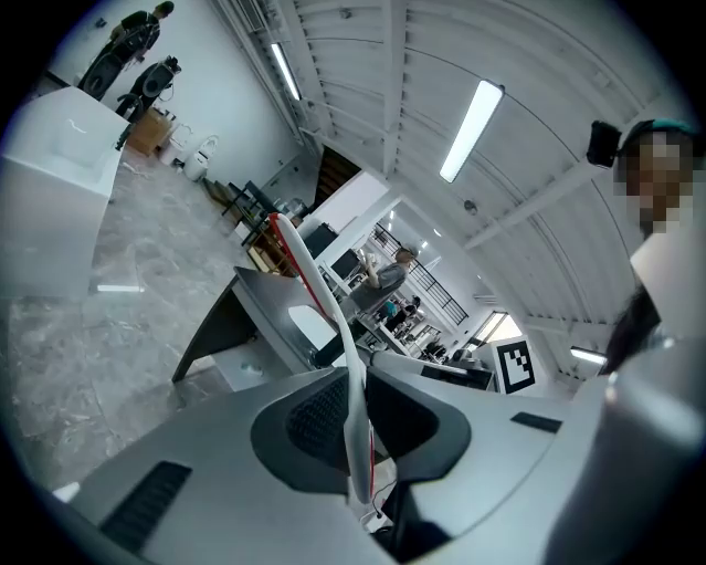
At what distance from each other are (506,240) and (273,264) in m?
3.61

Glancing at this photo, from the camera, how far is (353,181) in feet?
10.05

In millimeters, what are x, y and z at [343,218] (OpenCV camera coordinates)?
(-232, -1491, 3735)

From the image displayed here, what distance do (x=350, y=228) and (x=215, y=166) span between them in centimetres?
376.5

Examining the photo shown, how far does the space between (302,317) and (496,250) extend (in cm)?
293.8

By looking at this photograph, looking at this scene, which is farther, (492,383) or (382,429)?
(492,383)

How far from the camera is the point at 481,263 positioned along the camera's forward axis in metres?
2.42

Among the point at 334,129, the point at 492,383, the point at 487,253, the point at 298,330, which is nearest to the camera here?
the point at 492,383

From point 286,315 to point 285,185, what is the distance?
562.2cm

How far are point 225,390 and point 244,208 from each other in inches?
133.39

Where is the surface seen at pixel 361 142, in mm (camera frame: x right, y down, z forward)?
(163, -2692, 2653)

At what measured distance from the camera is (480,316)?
6.33 meters

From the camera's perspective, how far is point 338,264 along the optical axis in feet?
10.38

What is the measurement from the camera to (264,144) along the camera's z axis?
3370mm

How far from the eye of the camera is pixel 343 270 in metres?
3.14

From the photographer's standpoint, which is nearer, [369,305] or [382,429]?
[382,429]

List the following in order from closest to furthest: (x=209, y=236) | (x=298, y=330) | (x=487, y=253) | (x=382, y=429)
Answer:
(x=382, y=429)
(x=298, y=330)
(x=209, y=236)
(x=487, y=253)

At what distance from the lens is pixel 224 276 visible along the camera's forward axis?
1.58m

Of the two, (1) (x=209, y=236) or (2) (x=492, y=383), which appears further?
(1) (x=209, y=236)

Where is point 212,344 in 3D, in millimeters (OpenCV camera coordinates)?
(-656, 288, 621)

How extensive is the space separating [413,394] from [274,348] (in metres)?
0.47

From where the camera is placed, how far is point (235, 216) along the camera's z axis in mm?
3097

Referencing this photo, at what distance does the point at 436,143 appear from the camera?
1.61 metres
